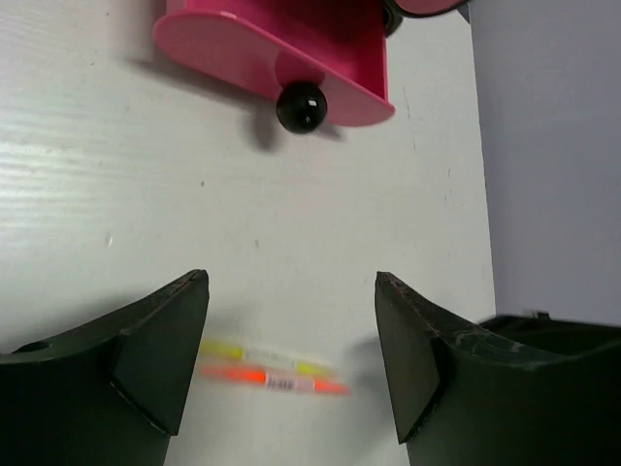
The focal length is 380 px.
- Which would the camera see as farther away: the pens @ (x=272, y=359) or the point at (x=607, y=169)?
- The point at (x=607, y=169)
- From the camera, how far is the point at (x=344, y=399)? Don't use digits.
- Thirty centimetres
- The point at (x=213, y=438) or the point at (x=109, y=228): which one is farther away from the camera?
- The point at (x=213, y=438)
- how far away is the point at (x=285, y=273) from the camera in this shot
Don't use digits.
- Twenty-six centimetres
- For the log: distance between the point at (x=174, y=16) and the pens @ (x=272, y=359)? Don't use digits.
- Nineteen centimetres
